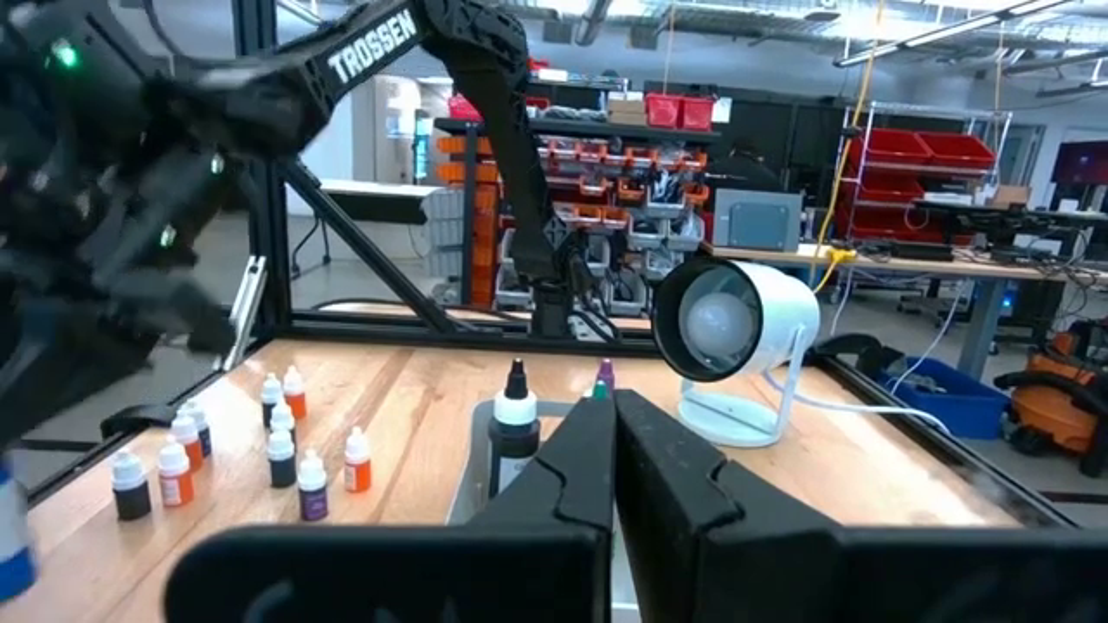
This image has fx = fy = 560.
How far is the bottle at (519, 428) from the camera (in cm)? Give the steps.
True size ≈ 3.1 cm
Edge pixels: (490, 428), (539, 428)
Size in the image = 539 - 490 = 49 px
Depth = focal length × true size / size in the image = 560 × 3.1 / 49 = 35.4 cm
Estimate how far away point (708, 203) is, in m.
2.314
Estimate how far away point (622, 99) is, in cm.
218.4
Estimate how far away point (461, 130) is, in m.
2.571
